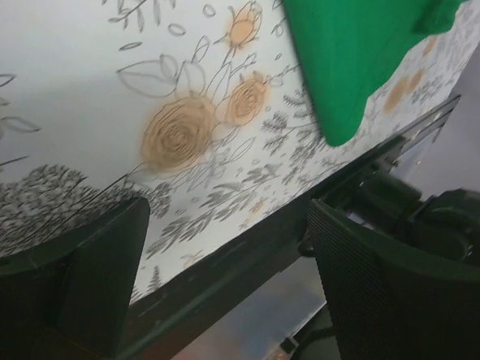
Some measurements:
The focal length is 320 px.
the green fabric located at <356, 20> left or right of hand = Right
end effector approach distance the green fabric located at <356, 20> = 96 millimetres
